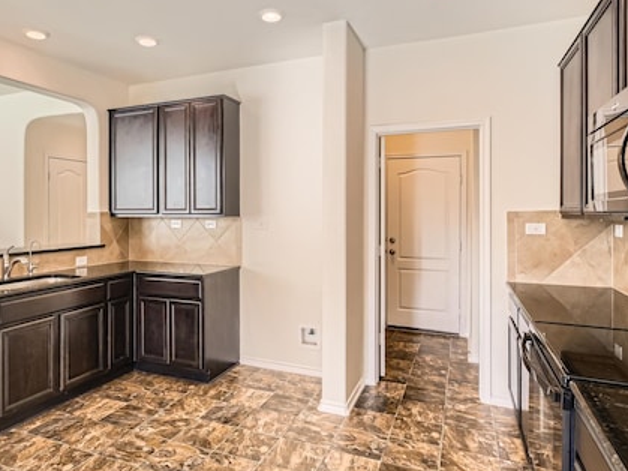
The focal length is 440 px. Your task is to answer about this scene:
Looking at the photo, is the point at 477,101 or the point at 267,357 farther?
the point at 267,357

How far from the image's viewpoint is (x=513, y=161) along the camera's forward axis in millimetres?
3328

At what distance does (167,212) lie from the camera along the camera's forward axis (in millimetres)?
3940

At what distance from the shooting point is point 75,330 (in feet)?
10.5

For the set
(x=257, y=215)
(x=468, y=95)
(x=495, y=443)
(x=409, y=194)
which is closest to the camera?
(x=495, y=443)

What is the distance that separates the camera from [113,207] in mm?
4114

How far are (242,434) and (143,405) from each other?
0.86 meters

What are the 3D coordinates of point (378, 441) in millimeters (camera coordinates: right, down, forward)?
(370, 1242, 2824)

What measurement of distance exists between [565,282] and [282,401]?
2.15 meters

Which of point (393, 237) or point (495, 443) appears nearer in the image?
point (495, 443)

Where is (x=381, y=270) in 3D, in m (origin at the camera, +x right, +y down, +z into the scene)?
(0.54, 0.29, 3.83)

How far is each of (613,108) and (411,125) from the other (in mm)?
1828

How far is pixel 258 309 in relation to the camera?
13.4 feet

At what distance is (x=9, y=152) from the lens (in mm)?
4633

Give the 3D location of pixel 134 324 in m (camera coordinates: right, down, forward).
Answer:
(-1.61, 0.79, 3.81)

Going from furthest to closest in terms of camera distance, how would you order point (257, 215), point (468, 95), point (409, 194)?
point (409, 194), point (257, 215), point (468, 95)

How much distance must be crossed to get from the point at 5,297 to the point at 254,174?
2.19 metres

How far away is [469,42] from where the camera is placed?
3353mm

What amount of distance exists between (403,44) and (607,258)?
6.80 ft

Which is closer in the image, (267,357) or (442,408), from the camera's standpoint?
(442,408)

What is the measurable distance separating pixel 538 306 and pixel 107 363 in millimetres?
3130

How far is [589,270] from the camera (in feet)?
10.6

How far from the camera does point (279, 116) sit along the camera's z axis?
390cm
